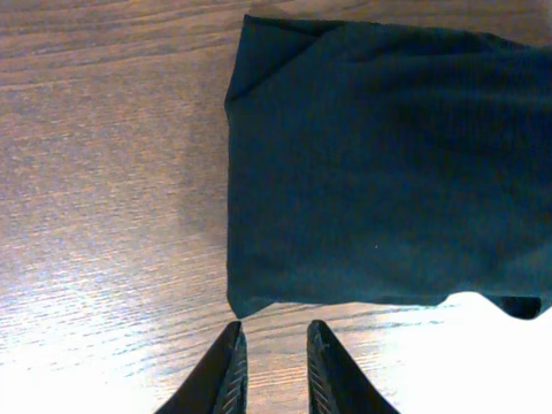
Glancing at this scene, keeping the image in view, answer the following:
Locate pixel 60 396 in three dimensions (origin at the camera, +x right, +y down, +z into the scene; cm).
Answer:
(-12.9, 11.3, 22.2)

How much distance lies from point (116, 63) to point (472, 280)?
0.188 meters

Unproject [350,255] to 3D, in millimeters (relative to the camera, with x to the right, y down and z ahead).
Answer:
(31, 21, 158)

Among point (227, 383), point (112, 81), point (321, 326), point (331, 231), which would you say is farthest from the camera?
point (112, 81)

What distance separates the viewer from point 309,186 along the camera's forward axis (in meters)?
0.161

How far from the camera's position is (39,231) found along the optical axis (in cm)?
19.7

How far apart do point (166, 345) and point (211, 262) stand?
59mm

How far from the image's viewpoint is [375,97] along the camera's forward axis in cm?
16.2

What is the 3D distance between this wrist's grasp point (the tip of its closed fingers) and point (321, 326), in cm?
1.4

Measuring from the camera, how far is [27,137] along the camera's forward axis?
184 millimetres

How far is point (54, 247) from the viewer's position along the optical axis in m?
0.199

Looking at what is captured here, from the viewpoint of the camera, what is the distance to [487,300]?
223 mm

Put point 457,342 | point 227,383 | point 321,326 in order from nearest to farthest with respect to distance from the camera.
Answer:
point 227,383, point 321,326, point 457,342

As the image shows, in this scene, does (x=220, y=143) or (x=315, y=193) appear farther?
(x=220, y=143)

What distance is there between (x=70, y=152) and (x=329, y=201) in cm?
13.1

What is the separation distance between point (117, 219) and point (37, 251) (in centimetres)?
4.7

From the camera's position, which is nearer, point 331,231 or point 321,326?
point 321,326

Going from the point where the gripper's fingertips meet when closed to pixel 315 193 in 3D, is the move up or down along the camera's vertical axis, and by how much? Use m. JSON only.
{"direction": "up", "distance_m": 0.040}

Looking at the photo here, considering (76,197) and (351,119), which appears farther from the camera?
(76,197)

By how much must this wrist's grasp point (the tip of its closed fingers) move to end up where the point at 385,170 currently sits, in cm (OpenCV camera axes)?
(4.7, -4.9, 6.3)

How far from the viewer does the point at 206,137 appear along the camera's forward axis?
0.190 meters

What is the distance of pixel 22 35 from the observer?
0.568 ft

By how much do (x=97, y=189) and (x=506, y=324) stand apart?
0.828ft

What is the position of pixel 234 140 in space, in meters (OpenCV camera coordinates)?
(-0.019, -0.030, 0.168)

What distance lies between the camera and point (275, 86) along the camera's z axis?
166 mm

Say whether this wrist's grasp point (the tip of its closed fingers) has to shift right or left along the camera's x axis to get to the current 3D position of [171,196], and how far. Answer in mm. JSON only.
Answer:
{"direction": "left", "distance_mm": 55}

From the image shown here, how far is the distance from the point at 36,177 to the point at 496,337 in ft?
0.920
